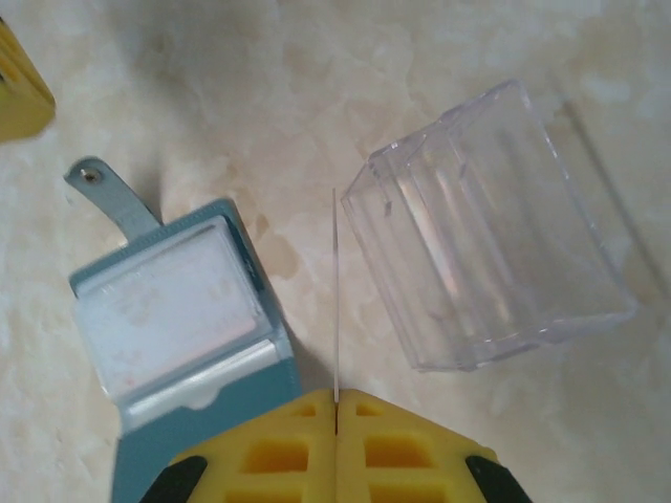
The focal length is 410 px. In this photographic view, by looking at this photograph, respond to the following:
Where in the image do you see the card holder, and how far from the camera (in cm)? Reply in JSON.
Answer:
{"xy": [178, 314], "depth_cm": 21.9}

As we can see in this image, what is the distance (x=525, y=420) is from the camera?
0.680 feet

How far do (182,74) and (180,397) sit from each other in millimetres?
188

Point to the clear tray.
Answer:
(488,231)

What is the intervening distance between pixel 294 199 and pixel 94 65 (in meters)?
0.16

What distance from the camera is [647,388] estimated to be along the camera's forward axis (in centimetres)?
20.3

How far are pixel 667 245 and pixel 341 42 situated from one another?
0.21 meters

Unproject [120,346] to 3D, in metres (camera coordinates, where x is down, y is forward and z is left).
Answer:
(0.048, 0.220, 0.116)

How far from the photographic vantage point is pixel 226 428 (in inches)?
7.62

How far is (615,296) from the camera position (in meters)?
0.21

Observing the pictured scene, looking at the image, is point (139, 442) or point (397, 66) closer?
point (139, 442)

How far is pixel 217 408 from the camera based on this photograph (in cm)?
20.3

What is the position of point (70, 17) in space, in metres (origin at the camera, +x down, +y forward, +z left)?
(-0.152, 0.260, 0.169)

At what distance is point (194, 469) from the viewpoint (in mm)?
60

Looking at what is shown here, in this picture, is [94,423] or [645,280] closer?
[645,280]

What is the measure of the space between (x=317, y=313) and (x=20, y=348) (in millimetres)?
177

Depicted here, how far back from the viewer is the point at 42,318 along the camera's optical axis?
240 mm

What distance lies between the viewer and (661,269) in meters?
0.21

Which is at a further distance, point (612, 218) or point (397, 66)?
point (397, 66)
